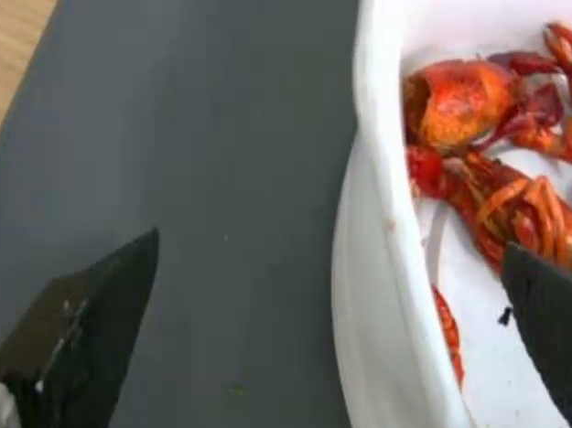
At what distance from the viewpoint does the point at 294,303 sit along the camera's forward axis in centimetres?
17.3

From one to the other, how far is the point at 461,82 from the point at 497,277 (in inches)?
2.39

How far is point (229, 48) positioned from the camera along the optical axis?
19.7 centimetres

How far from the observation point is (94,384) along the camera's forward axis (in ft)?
0.298

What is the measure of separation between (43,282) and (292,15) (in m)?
0.135

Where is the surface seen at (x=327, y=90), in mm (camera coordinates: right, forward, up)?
(19, 203, 42)

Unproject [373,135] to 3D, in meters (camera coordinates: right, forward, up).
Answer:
(0.017, 0.084, 0.011)

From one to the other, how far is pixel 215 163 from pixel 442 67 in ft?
0.299

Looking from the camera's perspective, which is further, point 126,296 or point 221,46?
point 221,46

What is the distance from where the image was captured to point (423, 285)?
0.079 metres

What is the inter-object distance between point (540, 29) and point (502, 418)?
12.5 cm

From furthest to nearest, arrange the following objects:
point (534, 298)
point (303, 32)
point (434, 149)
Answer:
point (303, 32)
point (434, 149)
point (534, 298)

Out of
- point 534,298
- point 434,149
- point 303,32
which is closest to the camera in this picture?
point 534,298

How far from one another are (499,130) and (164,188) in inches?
5.15

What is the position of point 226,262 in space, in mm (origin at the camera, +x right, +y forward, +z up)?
(-23, 171, -14)

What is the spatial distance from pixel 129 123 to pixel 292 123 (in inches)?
2.62

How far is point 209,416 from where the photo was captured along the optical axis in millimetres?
155

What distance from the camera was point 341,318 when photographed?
167mm

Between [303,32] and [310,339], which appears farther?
[303,32]

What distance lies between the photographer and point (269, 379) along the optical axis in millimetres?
163

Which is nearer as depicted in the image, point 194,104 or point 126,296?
point 126,296

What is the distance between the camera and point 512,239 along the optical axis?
6.07 inches

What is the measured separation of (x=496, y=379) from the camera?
0.549 ft
